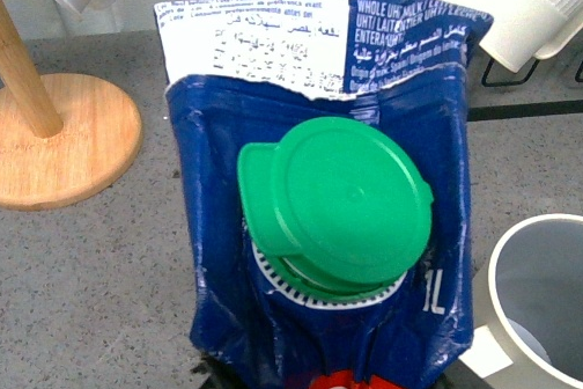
Query: Where does the green cap sit laterally compared with the fingertips?
Result: Looks like 0.003 m left.
Query: sideways offset the cup near (567, 345) vs gripper
Result: About 0.140 m right.
Query: How far ahead, along the approach direction, is the cup near (567, 345) from the gripper fingers?
Result: Approx. 0.113 m.
